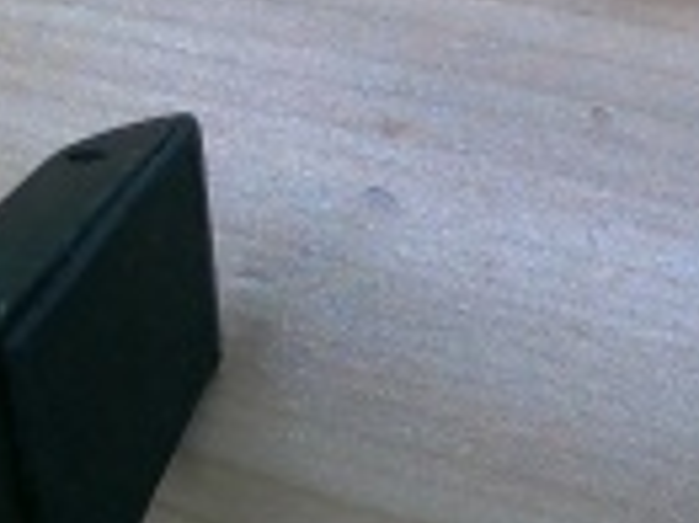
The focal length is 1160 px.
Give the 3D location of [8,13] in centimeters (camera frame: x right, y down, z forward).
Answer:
(-3.4, -2.6, 12.4)

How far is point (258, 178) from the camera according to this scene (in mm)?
113

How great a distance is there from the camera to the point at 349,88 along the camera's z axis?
0.115 metres

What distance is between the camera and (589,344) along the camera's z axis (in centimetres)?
10.1

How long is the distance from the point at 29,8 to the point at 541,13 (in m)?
0.053

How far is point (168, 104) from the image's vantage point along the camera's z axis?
0.117 meters

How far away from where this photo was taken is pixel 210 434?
104 mm

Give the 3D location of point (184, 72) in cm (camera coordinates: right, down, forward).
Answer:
(-1.6, -1.9, 11.8)

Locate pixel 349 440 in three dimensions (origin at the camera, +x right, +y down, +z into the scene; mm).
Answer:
(0, 15, 102)

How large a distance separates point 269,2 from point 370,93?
0.015 meters

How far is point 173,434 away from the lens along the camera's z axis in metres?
0.087

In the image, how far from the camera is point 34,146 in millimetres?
118

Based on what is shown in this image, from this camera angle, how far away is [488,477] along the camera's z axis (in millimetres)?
99

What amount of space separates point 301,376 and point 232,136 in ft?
0.083

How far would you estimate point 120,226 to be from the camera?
7.5cm
